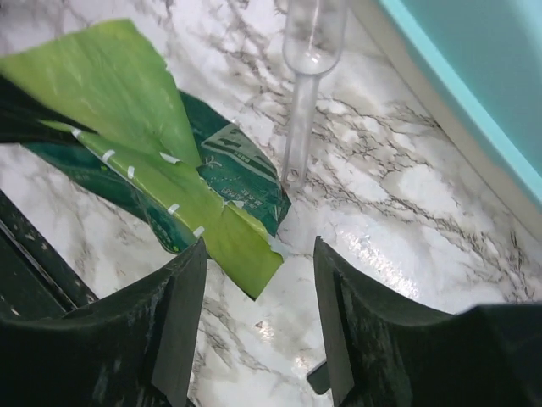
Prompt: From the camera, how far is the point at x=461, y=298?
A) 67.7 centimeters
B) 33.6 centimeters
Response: B

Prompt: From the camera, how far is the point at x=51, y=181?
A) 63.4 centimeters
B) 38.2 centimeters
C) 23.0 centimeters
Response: B

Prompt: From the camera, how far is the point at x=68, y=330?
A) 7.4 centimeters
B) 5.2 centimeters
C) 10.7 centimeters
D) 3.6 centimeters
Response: B

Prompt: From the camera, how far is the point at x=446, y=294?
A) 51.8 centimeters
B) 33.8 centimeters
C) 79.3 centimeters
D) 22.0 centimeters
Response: B

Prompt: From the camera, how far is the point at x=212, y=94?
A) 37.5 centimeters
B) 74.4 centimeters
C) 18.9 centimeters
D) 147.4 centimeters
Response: A

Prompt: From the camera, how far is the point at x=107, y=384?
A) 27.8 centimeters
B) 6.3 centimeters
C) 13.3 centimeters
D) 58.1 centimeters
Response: B

